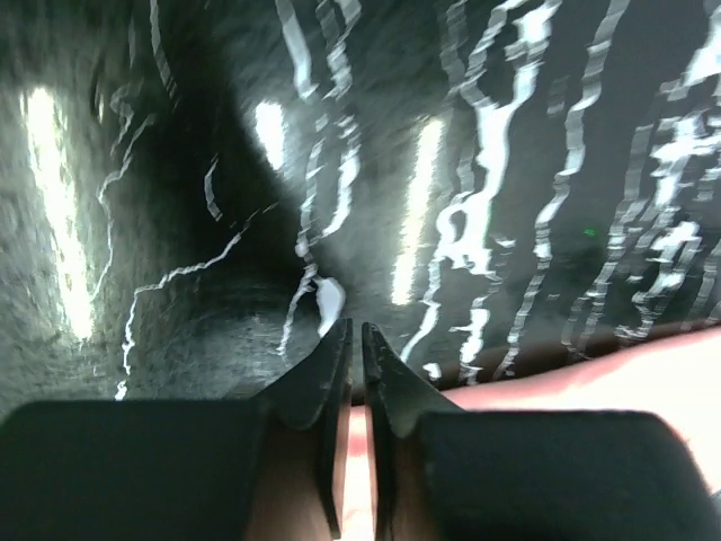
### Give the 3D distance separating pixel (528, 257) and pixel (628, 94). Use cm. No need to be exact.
A straight line from pixel (528, 257) to pixel (628, 94) would be 7 cm long.

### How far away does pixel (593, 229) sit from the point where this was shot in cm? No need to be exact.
Pixel (593, 229) has a depth from the camera of 19 cm.

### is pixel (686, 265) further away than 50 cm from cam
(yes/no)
No.

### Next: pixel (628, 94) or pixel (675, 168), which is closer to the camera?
In the depth comparison of pixel (628, 94) and pixel (675, 168), the closer one is pixel (628, 94).

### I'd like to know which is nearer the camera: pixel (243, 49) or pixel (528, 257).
Looking at pixel (243, 49) and pixel (528, 257), the camera sits closer to pixel (243, 49).

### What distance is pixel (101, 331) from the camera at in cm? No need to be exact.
Measured from the camera, pixel (101, 331) is 13 cm away.

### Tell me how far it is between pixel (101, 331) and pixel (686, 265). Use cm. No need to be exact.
The estimated distance from pixel (686, 265) to pixel (101, 331) is 27 cm.

